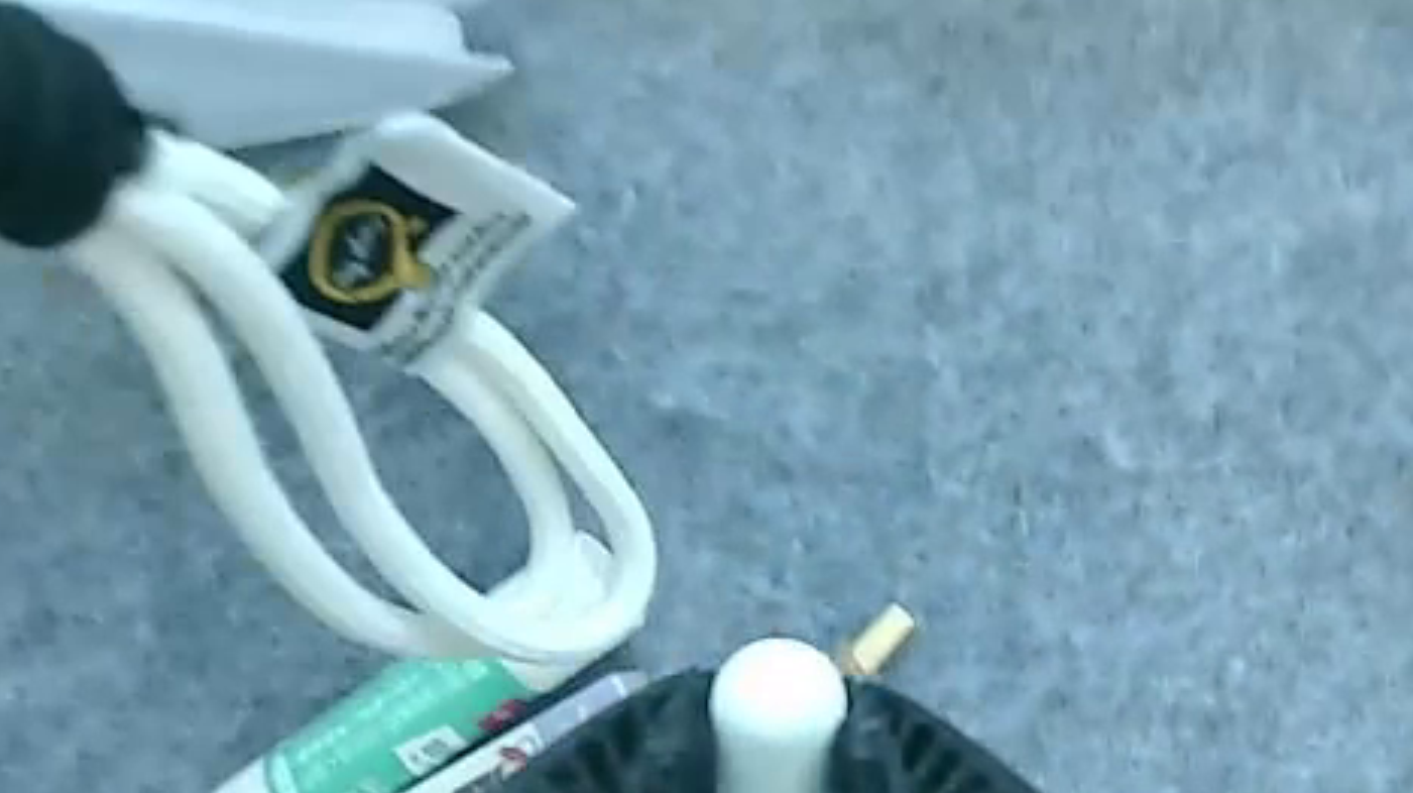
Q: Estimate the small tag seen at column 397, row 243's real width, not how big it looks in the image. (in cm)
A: 2.6 cm
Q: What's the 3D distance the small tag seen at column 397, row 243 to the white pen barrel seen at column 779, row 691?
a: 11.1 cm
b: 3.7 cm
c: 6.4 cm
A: c: 6.4 cm
